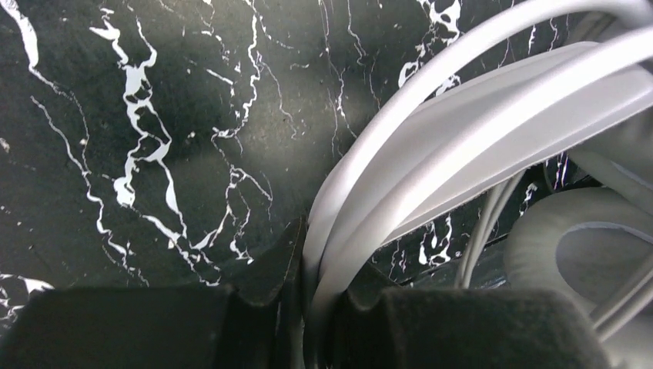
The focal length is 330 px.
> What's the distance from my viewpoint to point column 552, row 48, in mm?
294
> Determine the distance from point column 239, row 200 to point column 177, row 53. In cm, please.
10.5
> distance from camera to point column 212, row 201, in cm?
23.9
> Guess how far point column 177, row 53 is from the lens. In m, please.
0.195
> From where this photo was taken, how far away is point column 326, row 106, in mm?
241
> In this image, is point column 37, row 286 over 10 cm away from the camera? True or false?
True.
